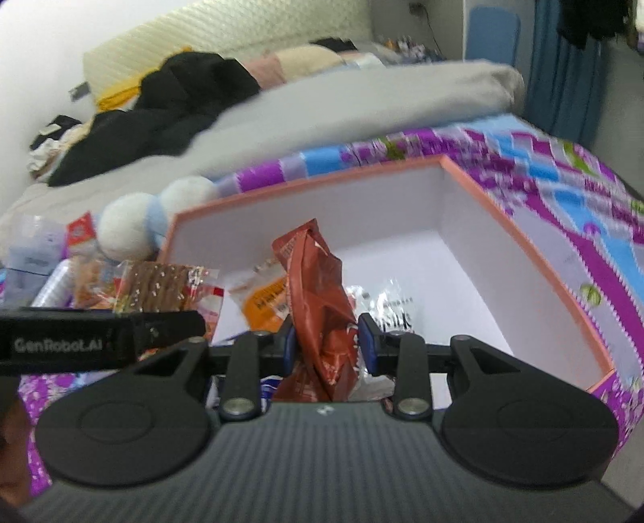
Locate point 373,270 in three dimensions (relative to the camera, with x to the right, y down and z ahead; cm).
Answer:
(5.9, 2.9, 37.2)

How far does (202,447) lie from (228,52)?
188.2 centimetres

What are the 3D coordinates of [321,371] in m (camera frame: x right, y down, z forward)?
(-0.002, 0.050, 0.113)

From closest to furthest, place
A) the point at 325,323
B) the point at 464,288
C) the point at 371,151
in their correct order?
1. the point at 325,323
2. the point at 464,288
3. the point at 371,151

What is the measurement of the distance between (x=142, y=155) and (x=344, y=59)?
0.809 meters

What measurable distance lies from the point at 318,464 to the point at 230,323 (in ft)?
1.065

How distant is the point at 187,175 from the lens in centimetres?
51.1

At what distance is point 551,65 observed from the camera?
4.578 feet

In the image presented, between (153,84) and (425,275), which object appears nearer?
(425,275)

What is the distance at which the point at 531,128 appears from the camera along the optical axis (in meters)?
0.660

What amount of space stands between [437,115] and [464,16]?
1.323 metres

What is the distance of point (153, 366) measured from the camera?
6.9 cm

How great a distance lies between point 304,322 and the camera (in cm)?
12.0

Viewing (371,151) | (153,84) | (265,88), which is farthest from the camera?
(265,88)

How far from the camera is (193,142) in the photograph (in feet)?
2.077

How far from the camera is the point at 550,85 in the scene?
149.5cm

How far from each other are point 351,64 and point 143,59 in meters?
1.277

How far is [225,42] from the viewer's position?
136.1 centimetres

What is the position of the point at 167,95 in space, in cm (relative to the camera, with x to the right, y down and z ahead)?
(-45.2, -43.1, 68.2)

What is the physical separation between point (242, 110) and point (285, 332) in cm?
76.9

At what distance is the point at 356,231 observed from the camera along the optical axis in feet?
1.279

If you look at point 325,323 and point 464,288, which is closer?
point 325,323

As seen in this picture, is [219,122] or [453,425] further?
[219,122]
